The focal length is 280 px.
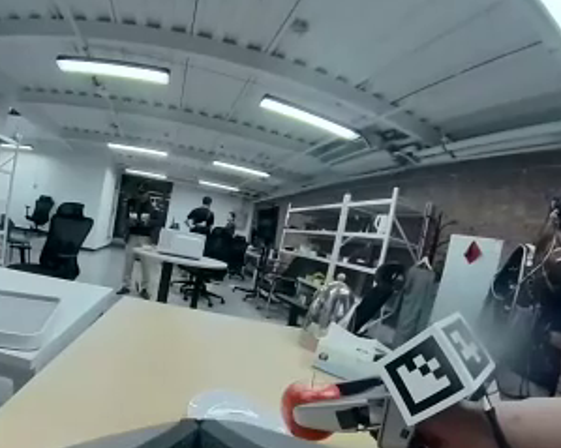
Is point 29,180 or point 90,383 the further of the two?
point 29,180

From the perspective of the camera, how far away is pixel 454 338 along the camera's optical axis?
22.5 cm

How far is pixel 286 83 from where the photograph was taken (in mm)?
3233

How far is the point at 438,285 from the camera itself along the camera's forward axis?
2.854 meters

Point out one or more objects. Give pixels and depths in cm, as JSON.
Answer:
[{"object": "plate", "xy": [235, 411], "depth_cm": 37.2}, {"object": "apple", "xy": [295, 400], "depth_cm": 29.9}]

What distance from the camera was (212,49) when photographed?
2.515 metres

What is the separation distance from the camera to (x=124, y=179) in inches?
197.06

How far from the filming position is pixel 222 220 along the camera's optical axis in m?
5.581

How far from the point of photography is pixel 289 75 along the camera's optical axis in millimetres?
2791

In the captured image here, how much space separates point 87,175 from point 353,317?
5593 millimetres

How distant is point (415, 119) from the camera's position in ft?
11.197

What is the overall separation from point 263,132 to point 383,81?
2228 millimetres

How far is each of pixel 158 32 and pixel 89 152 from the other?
11.503 feet

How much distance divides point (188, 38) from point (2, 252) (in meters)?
3.614

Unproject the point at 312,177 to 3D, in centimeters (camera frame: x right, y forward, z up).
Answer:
(63.7, 588.3, 92.8)

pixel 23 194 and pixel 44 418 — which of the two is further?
pixel 23 194

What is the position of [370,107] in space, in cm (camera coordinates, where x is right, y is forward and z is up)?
(98.9, 314.4, 125.0)

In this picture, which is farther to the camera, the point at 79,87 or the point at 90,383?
the point at 79,87
